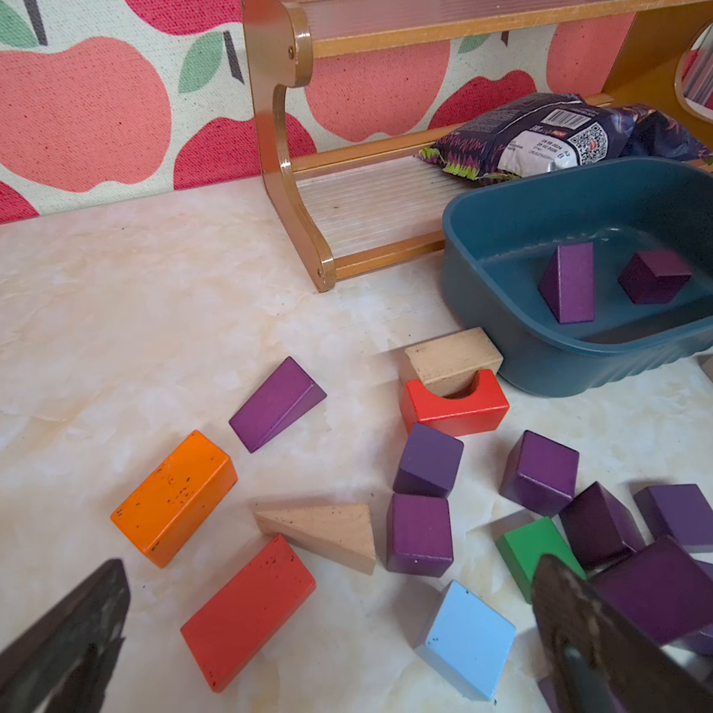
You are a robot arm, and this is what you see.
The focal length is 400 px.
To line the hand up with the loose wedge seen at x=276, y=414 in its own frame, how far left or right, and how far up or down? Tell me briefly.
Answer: You'd move 3.1cm to the left and 6.5cm down.
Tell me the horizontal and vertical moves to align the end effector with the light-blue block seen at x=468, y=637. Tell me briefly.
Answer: Adjust 6.1cm to the right and 9.2cm down.
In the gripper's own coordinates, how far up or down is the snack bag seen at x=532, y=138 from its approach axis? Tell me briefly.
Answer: Move 8.3cm up.
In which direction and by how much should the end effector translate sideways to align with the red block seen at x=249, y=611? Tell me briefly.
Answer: 3.6cm to the left, more or less.
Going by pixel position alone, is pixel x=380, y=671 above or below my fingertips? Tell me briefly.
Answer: In the frame, pixel x=380, y=671 is below the fingertips.
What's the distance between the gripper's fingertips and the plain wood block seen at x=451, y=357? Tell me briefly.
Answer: 19.4cm from the fingertips.
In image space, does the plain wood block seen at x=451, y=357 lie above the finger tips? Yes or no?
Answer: Yes.
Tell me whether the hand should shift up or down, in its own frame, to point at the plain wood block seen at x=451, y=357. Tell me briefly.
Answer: Move the gripper down.
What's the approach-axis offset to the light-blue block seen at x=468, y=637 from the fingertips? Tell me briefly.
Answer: The light-blue block seen at x=468, y=637: 3.7cm.
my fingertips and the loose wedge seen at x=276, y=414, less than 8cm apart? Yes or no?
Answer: No
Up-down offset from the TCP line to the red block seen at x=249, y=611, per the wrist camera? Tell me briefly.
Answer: Approximately 10.2cm down.
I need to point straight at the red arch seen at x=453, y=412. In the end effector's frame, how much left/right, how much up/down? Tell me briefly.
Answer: Move the gripper 7.8cm to the right and 5.3cm down.
